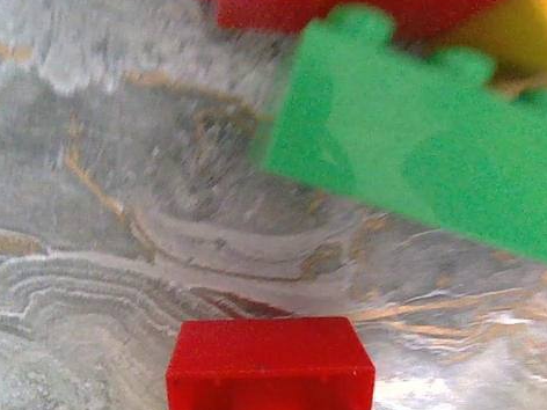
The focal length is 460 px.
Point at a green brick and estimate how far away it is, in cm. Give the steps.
Pixel: (429, 165)
Edges: (417, 219), (474, 53)
Size in the image = √((474 - 417)² + (219 - 53)²) = 176 px
Physical size ≈ 2.4 cm
Depth = focal length · physical size / size in the image = 460 · 2.4 / 176 = 6.3 cm
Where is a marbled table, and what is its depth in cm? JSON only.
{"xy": [35, 222], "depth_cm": 8.9}
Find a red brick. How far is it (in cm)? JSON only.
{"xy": [269, 390], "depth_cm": 6.8}
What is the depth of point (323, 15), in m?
0.070
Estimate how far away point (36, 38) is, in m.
0.081
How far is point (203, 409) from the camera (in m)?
0.069
